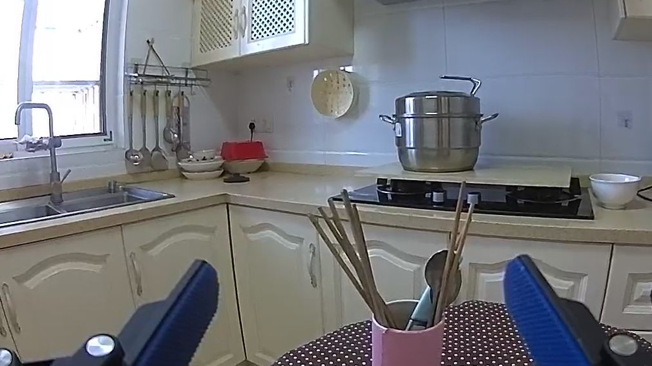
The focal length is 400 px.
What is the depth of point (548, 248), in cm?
82.5
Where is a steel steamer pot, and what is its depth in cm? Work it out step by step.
Pixel: (437, 132)
Edge pixels: (396, 152), (480, 112)
Span in the image = sqrt((480 - 396)^2 + (152 - 112)^2) = 93 px
Real span ≈ 29.1 cm
Distance = focal length * real span / span in the image = 400 * 29.1 / 93 = 125.2 cm
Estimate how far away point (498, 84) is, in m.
1.391
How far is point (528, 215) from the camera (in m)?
0.921
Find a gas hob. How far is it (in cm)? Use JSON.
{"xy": [514, 204], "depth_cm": 101.6}
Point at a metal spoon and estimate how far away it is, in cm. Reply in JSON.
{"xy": [435, 272], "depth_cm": 41.5}
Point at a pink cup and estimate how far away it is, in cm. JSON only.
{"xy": [408, 365], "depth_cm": 37.9}
